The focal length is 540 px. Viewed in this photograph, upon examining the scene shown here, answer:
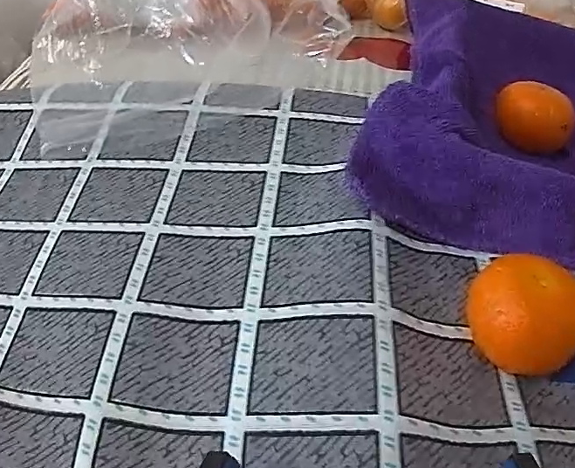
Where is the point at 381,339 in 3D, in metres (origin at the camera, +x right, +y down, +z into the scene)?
(0.029, 0.032, 0.159)

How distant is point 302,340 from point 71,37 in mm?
222

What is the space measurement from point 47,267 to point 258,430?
0.346 feet

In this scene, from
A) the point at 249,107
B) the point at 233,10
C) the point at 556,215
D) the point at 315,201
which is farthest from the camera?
the point at 233,10

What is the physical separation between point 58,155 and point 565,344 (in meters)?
0.23

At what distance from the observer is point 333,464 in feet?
0.43

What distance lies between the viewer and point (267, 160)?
23.4cm

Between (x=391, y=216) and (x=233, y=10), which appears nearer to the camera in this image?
(x=391, y=216)

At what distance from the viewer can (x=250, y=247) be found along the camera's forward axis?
0.20 metres

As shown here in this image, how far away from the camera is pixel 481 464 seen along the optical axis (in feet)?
0.43

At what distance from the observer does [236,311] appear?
0.17 meters

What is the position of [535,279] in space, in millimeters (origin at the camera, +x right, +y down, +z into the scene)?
(74, 12, 148)

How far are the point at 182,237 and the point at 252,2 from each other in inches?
6.37

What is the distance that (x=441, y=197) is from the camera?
19.1 cm

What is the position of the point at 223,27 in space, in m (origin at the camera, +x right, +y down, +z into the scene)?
(-0.038, -0.116, 0.284)

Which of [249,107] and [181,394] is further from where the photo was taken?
[249,107]

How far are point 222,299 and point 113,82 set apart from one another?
155 millimetres

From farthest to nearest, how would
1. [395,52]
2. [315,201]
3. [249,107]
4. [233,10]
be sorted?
[395,52] > [233,10] > [249,107] > [315,201]

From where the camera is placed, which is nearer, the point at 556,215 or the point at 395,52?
the point at 556,215

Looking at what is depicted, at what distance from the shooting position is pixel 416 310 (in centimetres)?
17.3

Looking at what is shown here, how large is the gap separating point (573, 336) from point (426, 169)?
7.9 cm

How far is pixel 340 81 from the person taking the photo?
305mm

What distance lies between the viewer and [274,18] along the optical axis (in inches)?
11.07
